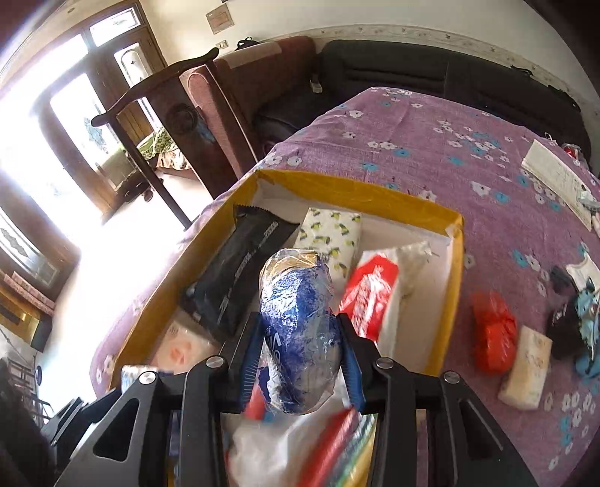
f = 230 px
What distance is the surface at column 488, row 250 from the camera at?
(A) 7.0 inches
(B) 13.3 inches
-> A
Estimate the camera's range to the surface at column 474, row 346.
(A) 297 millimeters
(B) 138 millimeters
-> B
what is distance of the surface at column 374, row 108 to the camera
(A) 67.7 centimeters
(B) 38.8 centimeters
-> B
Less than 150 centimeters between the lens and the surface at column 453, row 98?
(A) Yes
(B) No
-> A
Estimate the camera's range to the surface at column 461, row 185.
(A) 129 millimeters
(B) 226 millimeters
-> B
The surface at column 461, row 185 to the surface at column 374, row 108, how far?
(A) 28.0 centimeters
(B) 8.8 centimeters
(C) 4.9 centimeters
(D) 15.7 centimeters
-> A
